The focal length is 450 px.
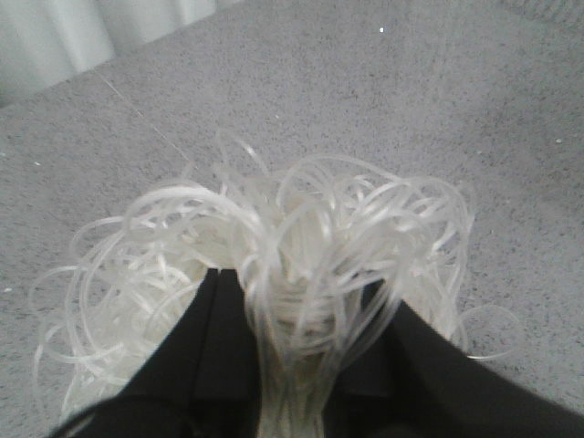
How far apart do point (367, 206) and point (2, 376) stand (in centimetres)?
25.3

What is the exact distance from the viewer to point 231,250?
0.410ft

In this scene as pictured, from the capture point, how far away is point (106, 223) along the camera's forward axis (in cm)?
33.1

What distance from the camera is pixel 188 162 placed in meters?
0.38

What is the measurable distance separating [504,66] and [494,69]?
13 millimetres

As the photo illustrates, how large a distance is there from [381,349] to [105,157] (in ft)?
1.15

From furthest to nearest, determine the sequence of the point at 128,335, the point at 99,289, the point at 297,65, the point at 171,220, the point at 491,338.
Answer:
the point at 297,65 > the point at 99,289 > the point at 491,338 > the point at 171,220 > the point at 128,335

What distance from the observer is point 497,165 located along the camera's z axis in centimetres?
36.1

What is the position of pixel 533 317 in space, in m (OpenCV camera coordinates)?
(0.150, 0.074, 0.281)

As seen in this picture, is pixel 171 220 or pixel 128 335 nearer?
pixel 128 335

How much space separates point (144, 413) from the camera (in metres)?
0.06

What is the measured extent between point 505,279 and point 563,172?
118mm

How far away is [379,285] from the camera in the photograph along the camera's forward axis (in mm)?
100

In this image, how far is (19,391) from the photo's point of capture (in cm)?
26.1

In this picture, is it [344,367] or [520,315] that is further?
[520,315]

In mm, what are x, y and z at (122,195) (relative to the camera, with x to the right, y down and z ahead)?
(-134, -2, 354)

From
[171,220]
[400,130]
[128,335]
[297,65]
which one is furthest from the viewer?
[297,65]

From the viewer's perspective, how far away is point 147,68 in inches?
18.22

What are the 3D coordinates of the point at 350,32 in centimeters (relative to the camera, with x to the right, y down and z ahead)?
(6.4, -18.2, 49.3)

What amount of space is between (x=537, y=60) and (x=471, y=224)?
233 millimetres

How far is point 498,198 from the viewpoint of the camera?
0.34 meters

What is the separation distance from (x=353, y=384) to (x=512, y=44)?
1.592 ft

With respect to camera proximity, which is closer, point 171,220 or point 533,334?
point 171,220
